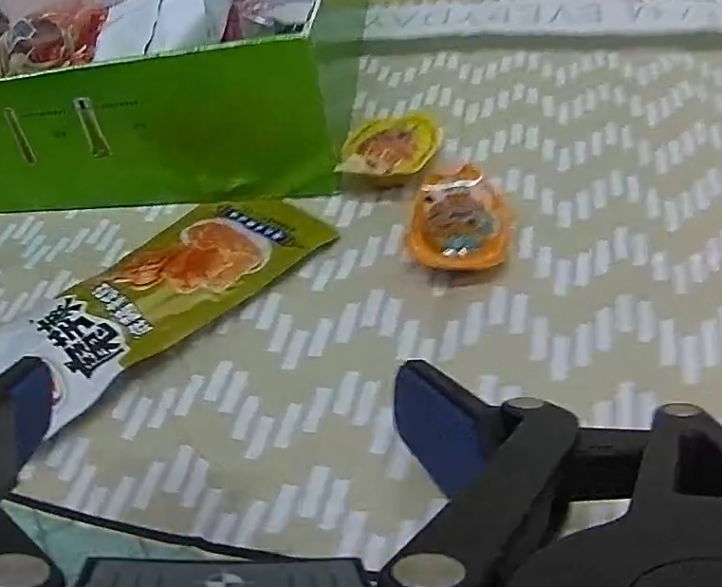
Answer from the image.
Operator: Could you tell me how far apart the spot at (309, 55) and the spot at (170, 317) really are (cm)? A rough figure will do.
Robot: About 10 centimeters.
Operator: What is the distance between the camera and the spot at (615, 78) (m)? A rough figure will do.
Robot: About 0.31 meters.
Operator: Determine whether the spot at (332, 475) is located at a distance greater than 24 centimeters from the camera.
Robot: No.
